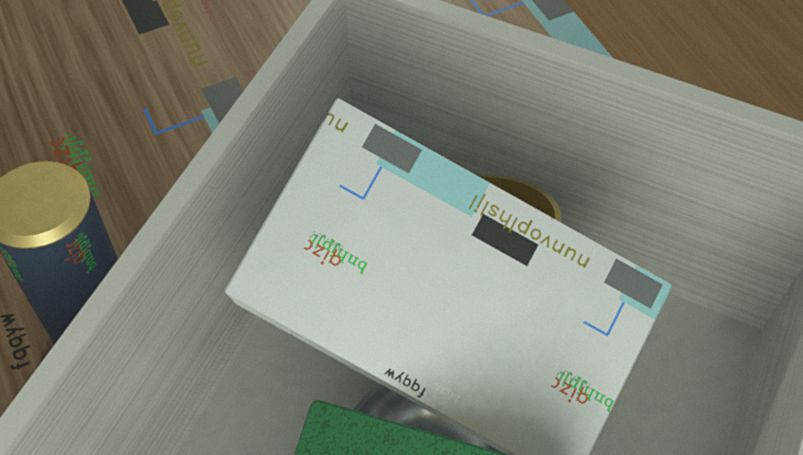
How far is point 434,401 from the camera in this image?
1.344ft

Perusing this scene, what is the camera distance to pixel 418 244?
0.419 m

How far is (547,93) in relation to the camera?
1.745ft

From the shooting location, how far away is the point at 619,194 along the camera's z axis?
1.871 feet

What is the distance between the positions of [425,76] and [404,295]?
0.618 ft

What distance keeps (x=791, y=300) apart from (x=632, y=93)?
150 mm

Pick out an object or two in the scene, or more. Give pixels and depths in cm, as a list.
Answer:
- box (448, 290): 41.7 cm

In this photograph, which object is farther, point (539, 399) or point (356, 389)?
point (356, 389)

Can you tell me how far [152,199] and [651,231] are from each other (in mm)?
322

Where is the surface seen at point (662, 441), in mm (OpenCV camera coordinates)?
(149, 122, 568)

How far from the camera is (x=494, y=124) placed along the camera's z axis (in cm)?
57.1

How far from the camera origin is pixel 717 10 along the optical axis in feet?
6.267

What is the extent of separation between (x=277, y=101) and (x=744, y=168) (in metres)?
0.242

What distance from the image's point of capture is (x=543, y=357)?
0.416 metres

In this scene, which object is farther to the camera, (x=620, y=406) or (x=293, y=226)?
(x=620, y=406)

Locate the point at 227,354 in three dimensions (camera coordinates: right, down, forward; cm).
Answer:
(-10.0, 7.3, 57.6)

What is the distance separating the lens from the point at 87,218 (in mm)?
500

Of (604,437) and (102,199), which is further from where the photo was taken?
(102,199)
